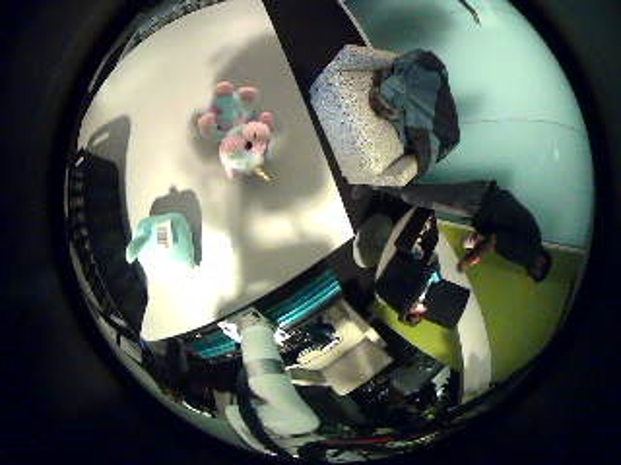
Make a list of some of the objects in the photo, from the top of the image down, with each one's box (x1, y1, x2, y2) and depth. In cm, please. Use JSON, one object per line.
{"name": "speckled armchair", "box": [310, 45, 417, 186], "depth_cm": 77.3}
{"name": "unicorn plush toy", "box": [198, 81, 274, 180], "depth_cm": 16.7}

